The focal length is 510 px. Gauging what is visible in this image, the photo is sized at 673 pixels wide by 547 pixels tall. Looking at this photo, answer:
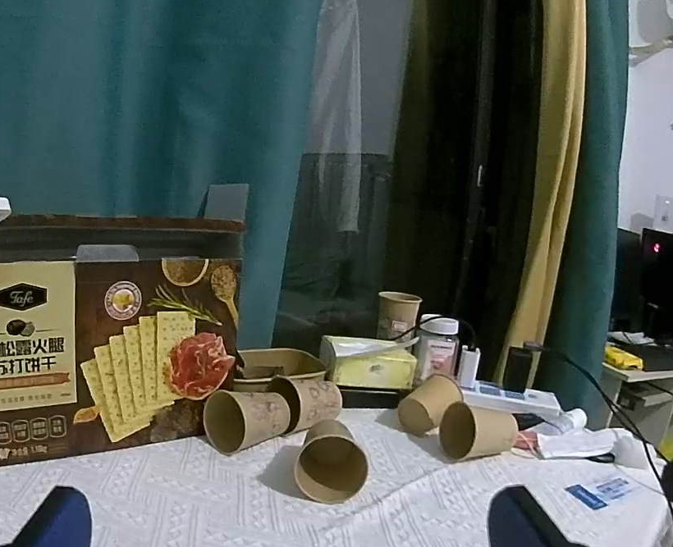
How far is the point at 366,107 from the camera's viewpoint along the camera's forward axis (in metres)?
1.60

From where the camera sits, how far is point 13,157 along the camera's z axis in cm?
48.7

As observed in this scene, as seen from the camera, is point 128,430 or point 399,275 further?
point 399,275

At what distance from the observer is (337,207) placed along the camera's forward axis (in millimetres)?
1649

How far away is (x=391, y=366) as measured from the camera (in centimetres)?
72.1

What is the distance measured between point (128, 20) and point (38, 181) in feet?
0.79

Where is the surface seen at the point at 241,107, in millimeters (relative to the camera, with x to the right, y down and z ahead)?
(-121, -225, 642)

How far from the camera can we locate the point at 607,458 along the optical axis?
618 mm

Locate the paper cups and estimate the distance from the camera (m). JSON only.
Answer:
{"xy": [331, 462], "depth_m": 0.502}

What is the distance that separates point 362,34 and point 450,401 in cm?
136.8

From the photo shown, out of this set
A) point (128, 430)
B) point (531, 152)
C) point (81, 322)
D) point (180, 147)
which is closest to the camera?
point (81, 322)

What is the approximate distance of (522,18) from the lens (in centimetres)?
127.8

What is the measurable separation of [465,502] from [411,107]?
1.25 m

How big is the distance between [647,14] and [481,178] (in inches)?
67.64

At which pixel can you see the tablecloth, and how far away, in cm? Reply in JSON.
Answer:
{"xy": [212, 527], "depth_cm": 40.3}

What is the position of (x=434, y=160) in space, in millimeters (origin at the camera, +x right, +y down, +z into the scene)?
(288, -334, 1436)

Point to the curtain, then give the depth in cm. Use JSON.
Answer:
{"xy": [6, 35], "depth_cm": 44.2}

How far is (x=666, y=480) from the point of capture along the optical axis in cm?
15.7

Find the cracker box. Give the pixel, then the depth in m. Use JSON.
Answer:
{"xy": [97, 347], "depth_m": 0.479}

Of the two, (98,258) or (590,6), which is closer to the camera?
(98,258)

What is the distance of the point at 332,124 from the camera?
1669 millimetres
